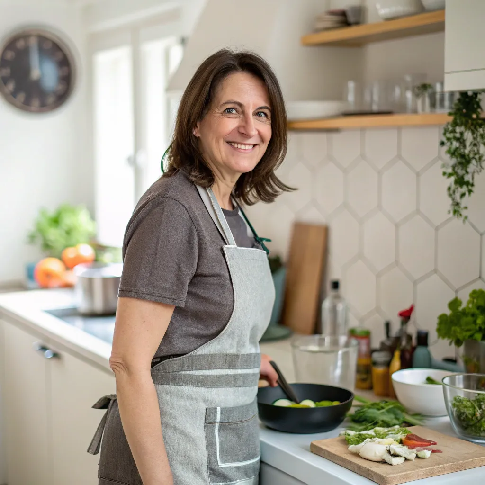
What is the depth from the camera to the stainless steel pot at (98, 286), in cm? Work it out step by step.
Opposite edges: (97, 263), (97, 315)
True size across the line of sight ≈ 20.6 cm
Size in the image = 315 − 263 = 52 px
Focal length ≈ 700 px
Depth = focal length × true size / size in the image = 700 × 20.6 / 52 = 277.3 cm
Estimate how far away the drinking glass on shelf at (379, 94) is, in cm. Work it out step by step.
Opposite edges: (378, 80), (378, 112)
True size across the line of sight ≈ 9.1 cm
Size in the image = 112 − 80 = 32 px
Depth = focal length × true size / size in the image = 700 × 9.1 / 32 = 199.1 cm
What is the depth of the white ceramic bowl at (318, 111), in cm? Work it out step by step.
Opposite edges: (286, 110), (344, 107)
True size across the line of sight ≈ 16.9 cm
Size in the image = √((344 − 286)² + (110 − 107)²) = 58 px
Depth = focal length × true size / size in the image = 700 × 16.9 / 58 = 204.0 cm
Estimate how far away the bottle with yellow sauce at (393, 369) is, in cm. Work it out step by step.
Opposite edges: (397, 349), (390, 396)
True size across the line of sight ≈ 12.6 cm
Size in the image = √((397 − 390)² + (396 − 349)²) = 48 px
Depth = focal length × true size / size in the image = 700 × 12.6 / 48 = 183.8 cm
